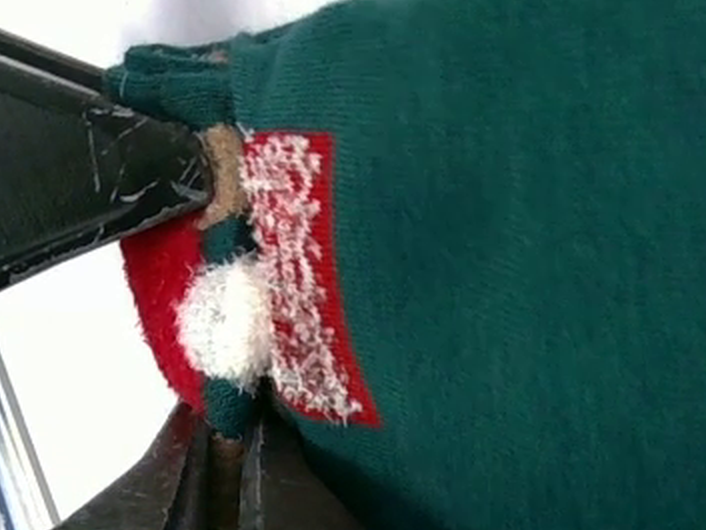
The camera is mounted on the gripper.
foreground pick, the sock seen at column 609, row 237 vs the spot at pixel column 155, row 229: sock seen at column 609, row 237
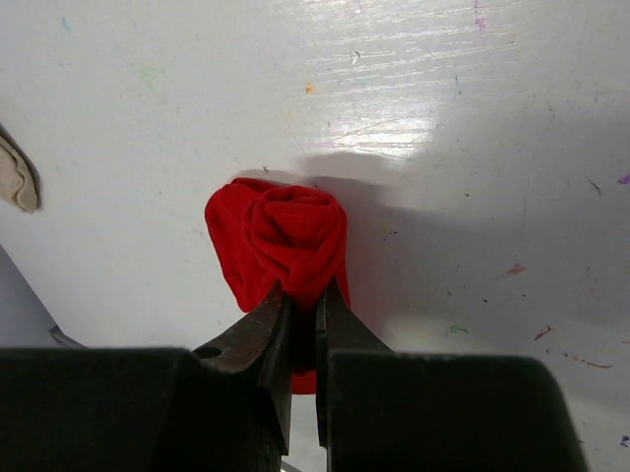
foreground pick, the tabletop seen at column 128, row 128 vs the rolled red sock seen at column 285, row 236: rolled red sock
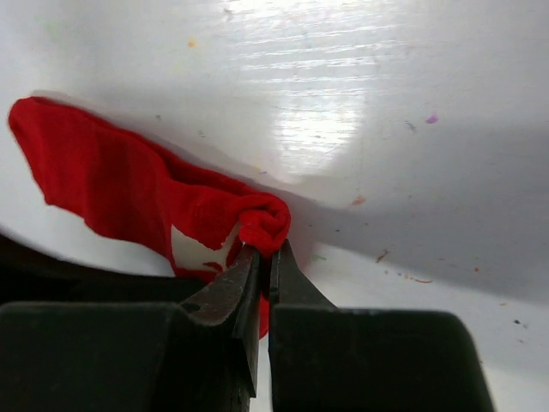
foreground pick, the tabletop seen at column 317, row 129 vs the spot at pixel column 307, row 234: tabletop seen at column 317, row 129
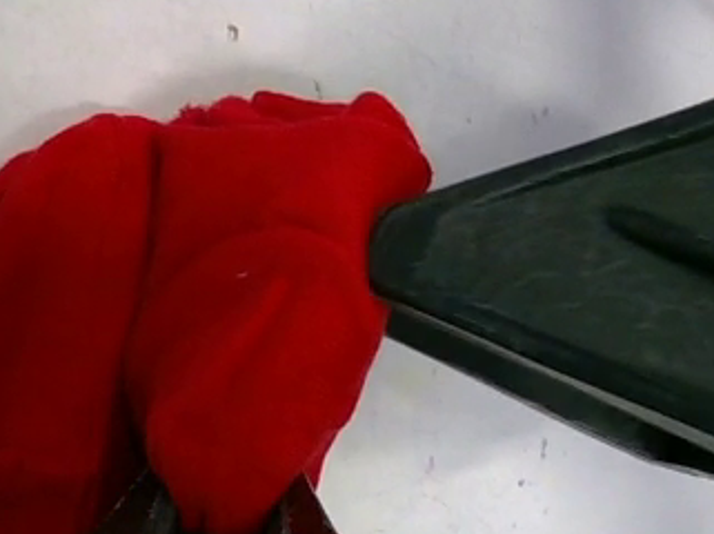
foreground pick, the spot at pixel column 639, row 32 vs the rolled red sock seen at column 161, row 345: rolled red sock seen at column 161, row 345
